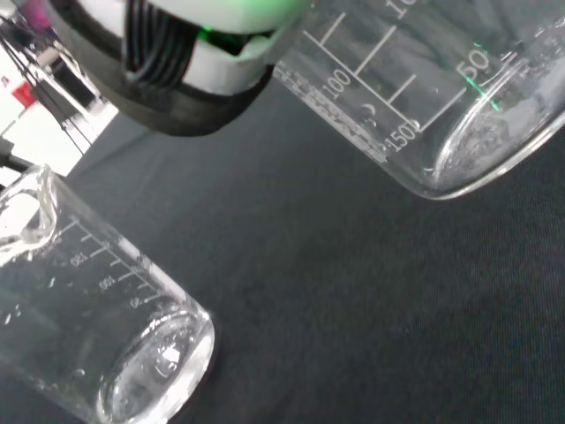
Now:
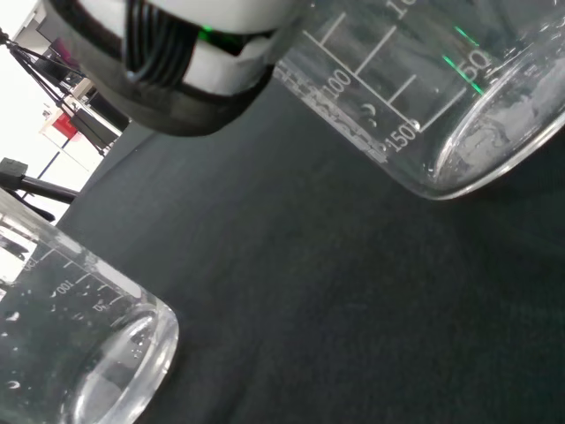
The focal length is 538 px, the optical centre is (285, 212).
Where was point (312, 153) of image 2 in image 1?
[338, 181]
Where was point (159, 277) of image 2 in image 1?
[180, 279]
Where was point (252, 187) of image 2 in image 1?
[276, 204]
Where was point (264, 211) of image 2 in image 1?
[292, 229]
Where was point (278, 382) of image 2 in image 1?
[325, 388]
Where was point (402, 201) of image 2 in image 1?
[436, 241]
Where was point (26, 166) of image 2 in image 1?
[11, 145]
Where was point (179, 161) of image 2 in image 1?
[187, 164]
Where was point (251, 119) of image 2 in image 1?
[267, 135]
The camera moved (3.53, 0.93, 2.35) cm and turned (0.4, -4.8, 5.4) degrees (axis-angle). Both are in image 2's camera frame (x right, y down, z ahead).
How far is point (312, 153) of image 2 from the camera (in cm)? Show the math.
Match in image 1: (338, 181)
Lens distortion: small
Without the rotation = (338, 181) rotated by (-0.4, 4.8, -5.4) degrees = (381, 177)
Disparity in x = 381 - 312 = 69 px
Pixels from centre = 381 - 285 = 96 px
Depth = (focal length * move right - pixels from centre * move ahead) / disparity = (538 * 3.53 - 96 * 2.35) / 69 = (1899.14 - 225.6) / 69 = 1673.54 / 69 = 24.3 cm
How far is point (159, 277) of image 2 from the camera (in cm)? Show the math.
Match in image 1: (180, 279)
Lens distortion: small
Without the rotation = (180, 279) rotated by (-0.4, 4.8, -5.4) degrees = (233, 289)
Disparity in x = 233 - 159 = 74 px
Pixels from centre = 233 - 285 = -52 px
Depth = (focal length * move right - pixels from centre * move ahead) / disparity = (538 * 3.53 - (-52) * 2.35) / 74 = (1899.14 - (-122.2)) / 74 = 2021.34 / 74 = 27.3 cm
